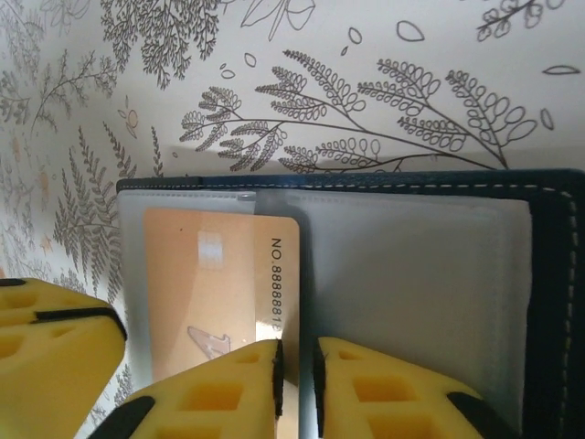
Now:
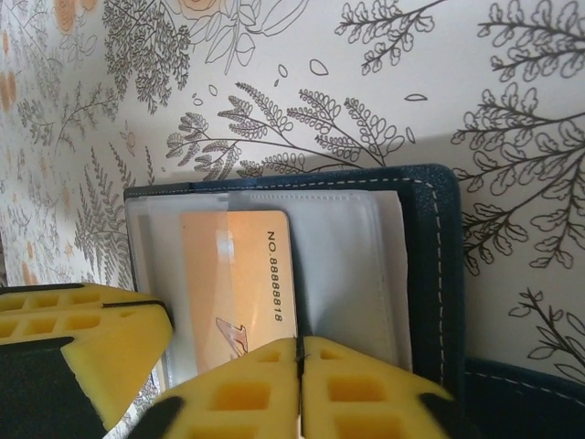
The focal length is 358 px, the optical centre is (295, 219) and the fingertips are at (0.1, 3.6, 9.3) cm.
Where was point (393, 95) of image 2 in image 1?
[525, 67]
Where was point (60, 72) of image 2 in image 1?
[41, 39]
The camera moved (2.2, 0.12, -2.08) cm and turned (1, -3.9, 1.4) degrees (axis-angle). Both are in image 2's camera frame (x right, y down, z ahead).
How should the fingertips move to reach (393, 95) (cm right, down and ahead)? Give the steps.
Same point in image 1: (525, 67)
Lens distortion: small
Corrected for the turn = (525, 67) rotated by (-1, 3.9, -1.4) degrees = (555, 61)
Shift in x = 555 - 393 = 162 px
Pixels from centre = 555 - 295 = 260 px
Depth = (focal length * move right - pixels from centre * move ahead) / shift = (358 * 2.2 - 260 * (-2.08)) / 162 = (787.6 - (-540.8)) / 162 = 1328.4 / 162 = 8.2 cm
Right of the camera = (x - centre x) * depth / focal length = (393 - 295) * 8.2 / 358 = 2.2 cm
Down from the camera = (y - centre y) * depth / focal length = (95 - 219) * 8.2 / 358 = -2.8 cm
Offset = (right, down, depth) - fingertips = (2.2, -2.8, 8.2) - (0.1, 3.6, 9.3) = (2.1, -6.4, -1.1) cm
Between the fingers? no
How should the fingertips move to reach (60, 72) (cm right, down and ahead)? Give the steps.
Same point in image 1: (41, 39)
Lens distortion: small
Corrected for the turn = (41, 39) rotated by (-1, 3.9, -1.4) degrees = (74, 60)
Shift in x = 74 - 60 = 14 px
Pixels from centre = 74 - 295 = -221 px
Depth = (focal length * move right - pixels from centre * move ahead) / shift = (358 * 2.2 - (-221) * (-2.08)) / 14 = (787.6 - 459.68) / 14 = 327.92 / 14 = 23.4 cm
Right of the camera ~ -15.6 cm
Down from the camera ~ -9.7 cm
Offset = (right, down, depth) - fingertips = (-15.6, -9.7, 23.4) - (0.1, 3.6, 9.3) = (-15.7, -13.3, 14.1) cm
Between the fingers? no
